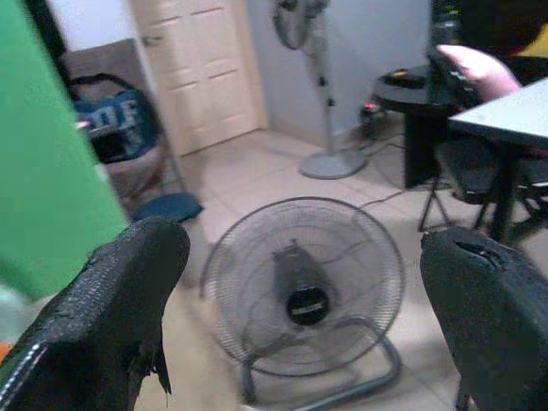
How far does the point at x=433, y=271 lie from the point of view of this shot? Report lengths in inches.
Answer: ~3.7in.
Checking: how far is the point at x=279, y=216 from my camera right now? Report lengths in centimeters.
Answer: ~78.8cm.
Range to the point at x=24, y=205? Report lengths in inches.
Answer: ~13.1in.
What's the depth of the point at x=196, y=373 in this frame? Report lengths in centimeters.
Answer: ~26.9cm.
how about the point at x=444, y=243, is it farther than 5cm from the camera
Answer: Yes.
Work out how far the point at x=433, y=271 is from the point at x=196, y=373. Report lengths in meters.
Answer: ~0.223m.
